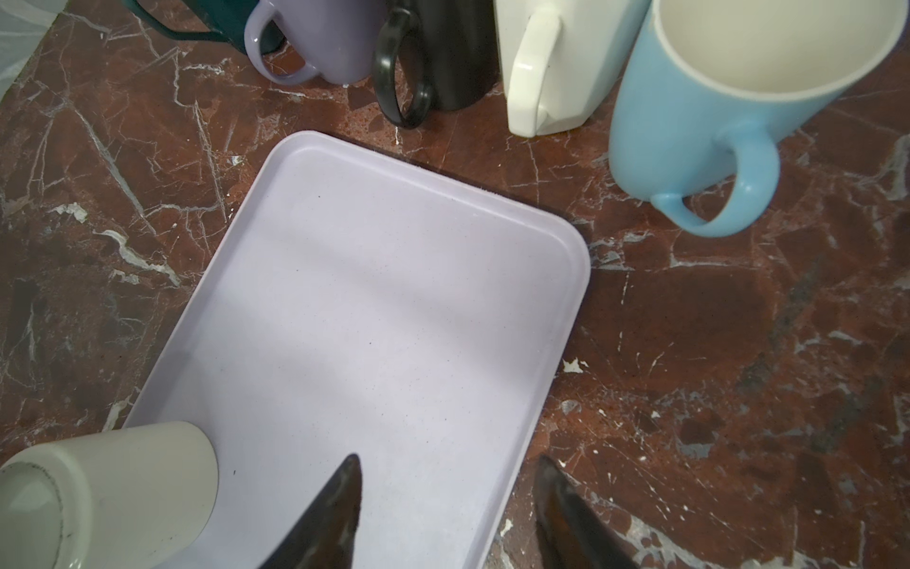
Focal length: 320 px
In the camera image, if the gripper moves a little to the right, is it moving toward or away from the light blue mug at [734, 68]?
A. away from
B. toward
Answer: B. toward
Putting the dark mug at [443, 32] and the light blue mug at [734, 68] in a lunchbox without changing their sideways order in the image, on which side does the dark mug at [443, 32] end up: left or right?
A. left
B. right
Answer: A. left
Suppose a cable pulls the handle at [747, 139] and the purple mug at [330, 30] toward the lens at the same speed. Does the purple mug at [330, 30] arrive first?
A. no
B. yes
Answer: A. no
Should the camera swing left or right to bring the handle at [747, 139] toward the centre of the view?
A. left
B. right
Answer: B. right
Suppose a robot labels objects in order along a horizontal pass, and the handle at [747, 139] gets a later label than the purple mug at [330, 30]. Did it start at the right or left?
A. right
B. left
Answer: B. left
